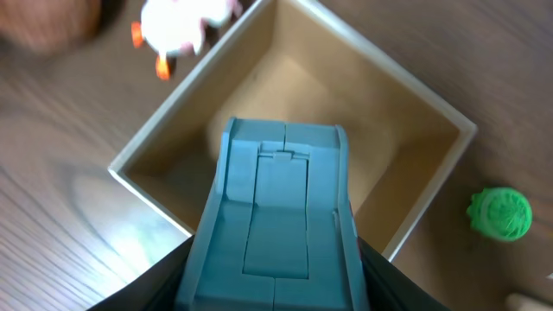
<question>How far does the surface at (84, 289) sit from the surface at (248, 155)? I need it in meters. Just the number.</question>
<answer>0.278</answer>
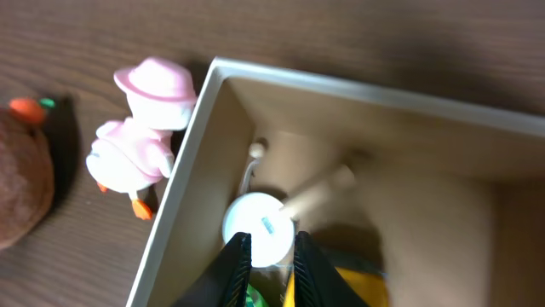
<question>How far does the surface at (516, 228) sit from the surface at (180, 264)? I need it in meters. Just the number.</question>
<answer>0.198</answer>
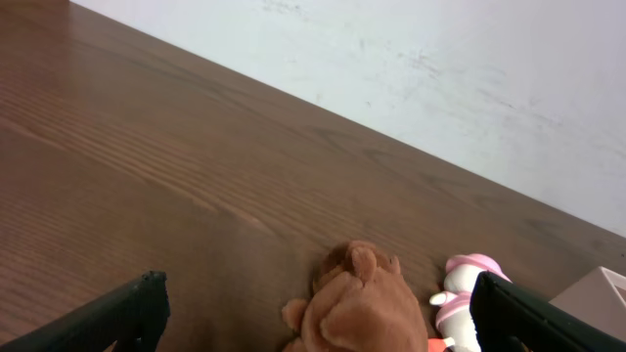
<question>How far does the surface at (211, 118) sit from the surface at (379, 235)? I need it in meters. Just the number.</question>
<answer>0.273</answer>
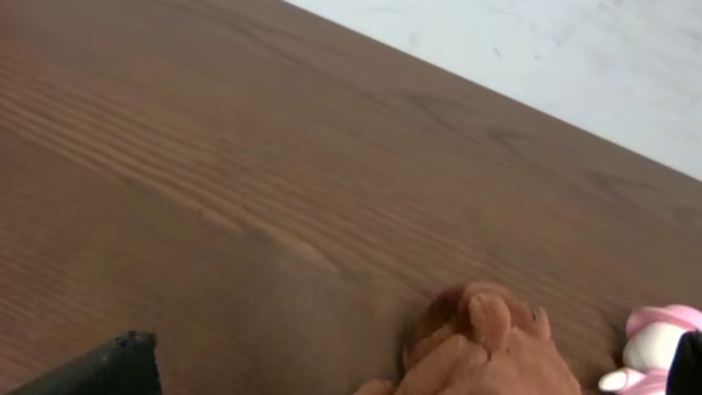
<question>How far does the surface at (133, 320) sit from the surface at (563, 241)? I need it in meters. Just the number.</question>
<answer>0.307</answer>
